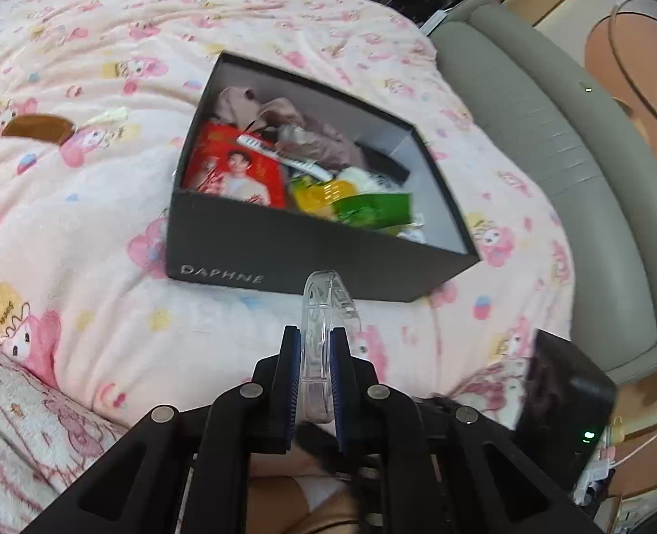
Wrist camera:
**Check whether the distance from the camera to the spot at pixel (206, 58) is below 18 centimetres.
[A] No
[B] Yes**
A

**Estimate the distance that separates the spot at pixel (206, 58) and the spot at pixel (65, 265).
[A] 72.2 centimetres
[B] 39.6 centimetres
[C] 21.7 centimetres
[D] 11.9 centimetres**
B

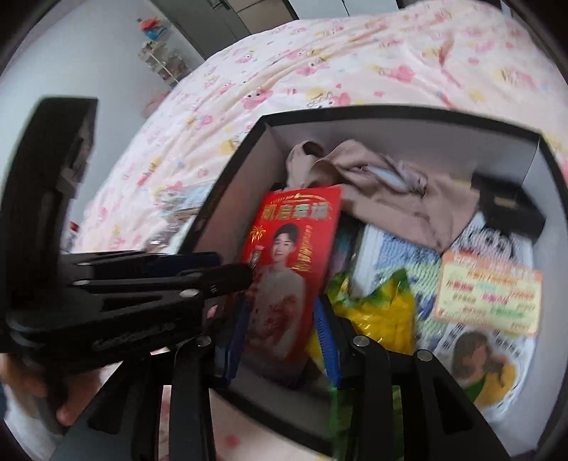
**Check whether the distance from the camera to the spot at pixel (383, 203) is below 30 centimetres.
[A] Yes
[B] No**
A

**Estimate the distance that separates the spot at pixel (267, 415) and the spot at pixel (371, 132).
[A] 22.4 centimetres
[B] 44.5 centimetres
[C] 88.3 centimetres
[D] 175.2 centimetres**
A

